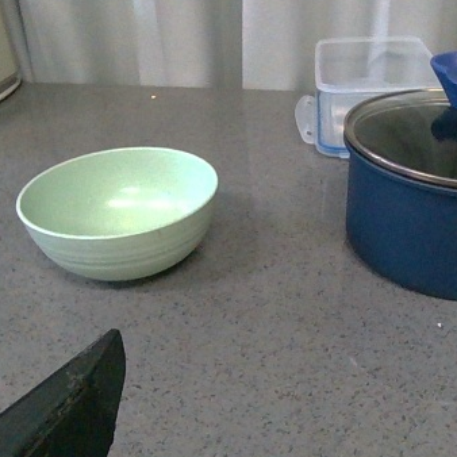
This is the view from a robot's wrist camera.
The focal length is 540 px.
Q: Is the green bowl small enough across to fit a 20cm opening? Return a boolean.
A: true
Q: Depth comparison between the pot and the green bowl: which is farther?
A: green bowl
